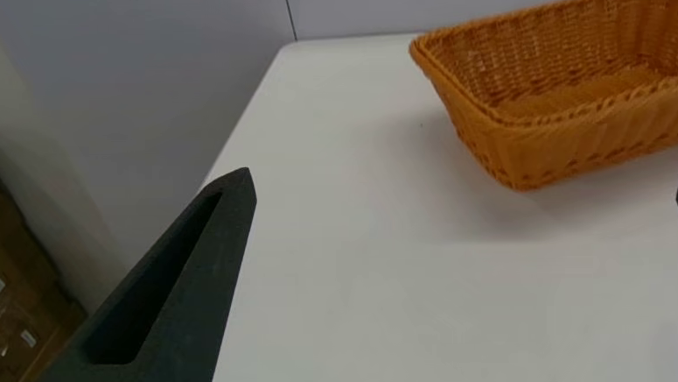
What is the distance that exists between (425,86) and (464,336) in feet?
1.108

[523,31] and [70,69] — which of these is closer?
[523,31]

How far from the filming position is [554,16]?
532mm

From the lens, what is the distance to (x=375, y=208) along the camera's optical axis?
0.470 metres

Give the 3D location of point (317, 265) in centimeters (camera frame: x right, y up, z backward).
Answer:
(-1.5, -5.6, -42.9)

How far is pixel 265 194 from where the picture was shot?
51.0cm

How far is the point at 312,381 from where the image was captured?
0.351 meters

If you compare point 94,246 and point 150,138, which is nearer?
point 150,138

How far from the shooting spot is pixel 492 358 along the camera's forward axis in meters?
0.337

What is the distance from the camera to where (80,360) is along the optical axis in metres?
0.079

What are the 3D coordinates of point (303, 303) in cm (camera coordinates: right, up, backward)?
(-2.4, -7.9, -40.3)

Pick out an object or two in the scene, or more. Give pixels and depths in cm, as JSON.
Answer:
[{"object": "basket", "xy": [604, 77], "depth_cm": 56.6}]

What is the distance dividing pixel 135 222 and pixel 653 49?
0.865 metres

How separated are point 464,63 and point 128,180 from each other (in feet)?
2.158

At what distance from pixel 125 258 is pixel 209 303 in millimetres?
1096

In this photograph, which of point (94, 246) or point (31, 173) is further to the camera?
point (94, 246)

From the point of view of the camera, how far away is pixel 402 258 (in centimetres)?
42.0

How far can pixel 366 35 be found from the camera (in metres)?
0.750
